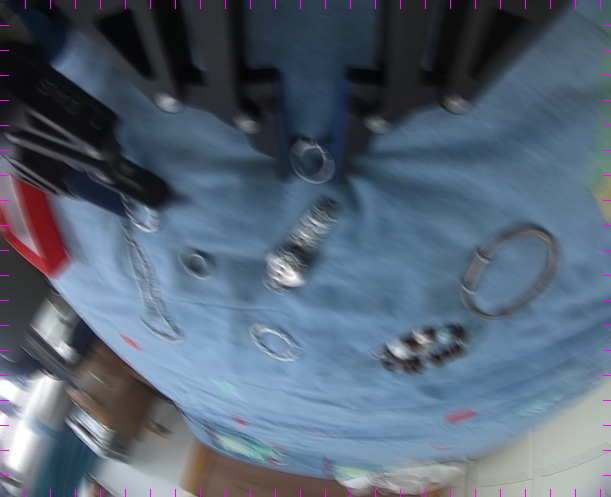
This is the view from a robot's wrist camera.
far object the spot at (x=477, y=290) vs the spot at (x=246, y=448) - The spot at (x=246, y=448).
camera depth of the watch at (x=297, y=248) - 13.8 cm.
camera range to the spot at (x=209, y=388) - 39.9 cm.
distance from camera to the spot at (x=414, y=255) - 12.4 cm.
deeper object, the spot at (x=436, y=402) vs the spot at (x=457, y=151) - The spot at (x=436, y=402).
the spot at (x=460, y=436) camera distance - 36.2 cm.
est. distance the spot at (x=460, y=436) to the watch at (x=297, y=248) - 55.3 cm.
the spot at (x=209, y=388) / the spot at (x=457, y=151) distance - 48.5 cm.
